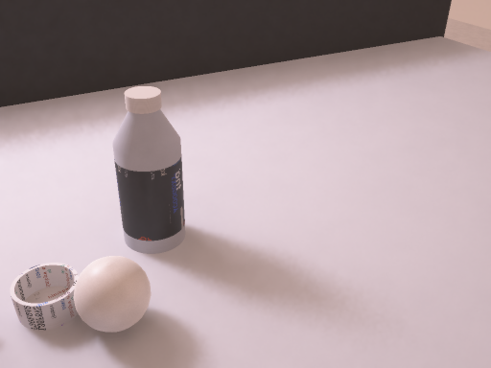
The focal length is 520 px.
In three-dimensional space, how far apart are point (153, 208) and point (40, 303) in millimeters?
121

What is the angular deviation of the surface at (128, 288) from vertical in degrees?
39

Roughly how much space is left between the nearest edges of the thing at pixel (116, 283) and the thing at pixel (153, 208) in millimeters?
57

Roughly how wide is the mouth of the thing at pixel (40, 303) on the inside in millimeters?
45

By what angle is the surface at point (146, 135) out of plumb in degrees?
30

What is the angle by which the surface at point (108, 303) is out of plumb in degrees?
28

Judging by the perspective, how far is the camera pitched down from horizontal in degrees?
31

